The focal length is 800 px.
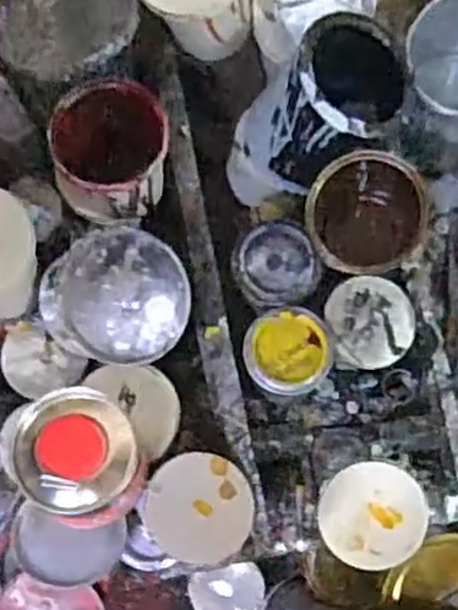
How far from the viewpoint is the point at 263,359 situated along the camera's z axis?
2.233ft

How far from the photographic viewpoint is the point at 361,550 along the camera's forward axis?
0.662 meters

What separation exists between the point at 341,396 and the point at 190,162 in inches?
10.23

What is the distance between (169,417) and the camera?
0.679 m

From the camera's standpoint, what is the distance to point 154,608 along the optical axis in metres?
1.323

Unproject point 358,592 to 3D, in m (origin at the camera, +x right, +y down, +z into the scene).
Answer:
(0.185, 0.410, 1.090)

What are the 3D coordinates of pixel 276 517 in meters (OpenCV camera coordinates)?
(0.046, 0.206, 0.749)

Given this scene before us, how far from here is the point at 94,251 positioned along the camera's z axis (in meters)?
0.690

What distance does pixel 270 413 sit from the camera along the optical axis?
30.61 inches

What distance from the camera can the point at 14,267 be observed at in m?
0.666

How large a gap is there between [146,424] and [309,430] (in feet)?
0.577

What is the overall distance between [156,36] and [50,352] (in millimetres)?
299

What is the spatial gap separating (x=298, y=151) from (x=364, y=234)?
0.333 feet

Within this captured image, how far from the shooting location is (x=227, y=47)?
2.343 feet

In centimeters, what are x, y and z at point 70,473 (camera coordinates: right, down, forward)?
(-12.2, 13.0, 60.1)

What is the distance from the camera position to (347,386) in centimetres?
77.1

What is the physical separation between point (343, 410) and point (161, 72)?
0.358 meters

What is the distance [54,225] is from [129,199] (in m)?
0.128
